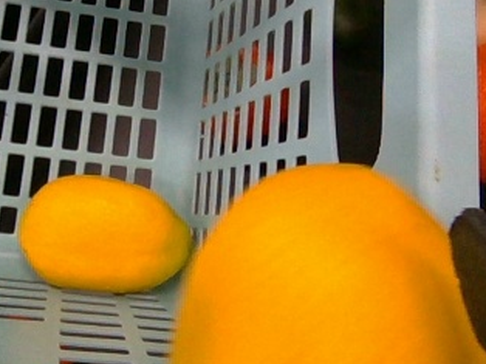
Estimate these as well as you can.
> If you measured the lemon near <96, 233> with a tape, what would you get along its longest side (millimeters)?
83
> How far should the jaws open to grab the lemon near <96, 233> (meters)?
0.052
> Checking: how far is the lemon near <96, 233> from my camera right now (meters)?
0.285
